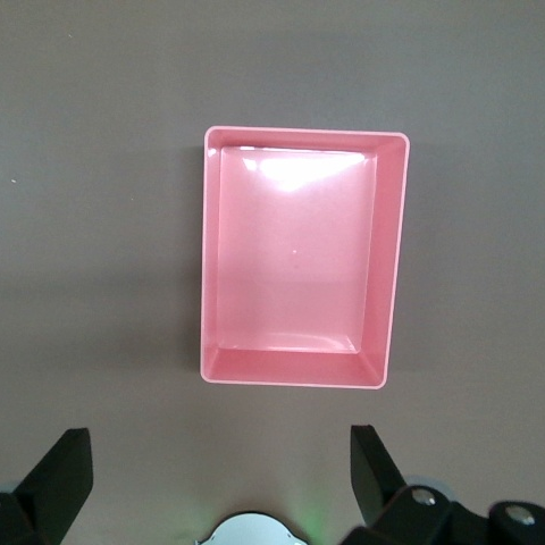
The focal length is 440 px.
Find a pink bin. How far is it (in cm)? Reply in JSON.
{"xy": [304, 204], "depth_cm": 62.5}
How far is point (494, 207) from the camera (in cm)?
61.7
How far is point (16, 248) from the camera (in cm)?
64.7
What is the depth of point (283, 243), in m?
0.636
